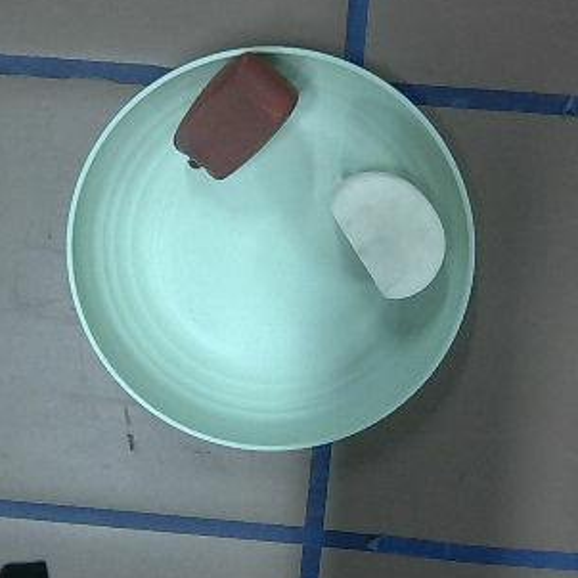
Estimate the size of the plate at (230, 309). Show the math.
True span ≈ 19.7 cm
Edges: (67, 247), (473, 247)
Span in the image = 473 - 67 = 406 px
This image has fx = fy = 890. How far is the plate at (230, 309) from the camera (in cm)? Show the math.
Depth = focal length × true span / span in the image = 890 × 19.7 / 406 = 43.2 cm
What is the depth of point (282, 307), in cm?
45.9
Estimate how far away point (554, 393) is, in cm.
46.3
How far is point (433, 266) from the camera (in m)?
0.42
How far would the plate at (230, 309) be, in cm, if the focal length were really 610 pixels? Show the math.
Depth = focal length × true span / span in the image = 610 × 19.7 / 406 = 29.6 cm
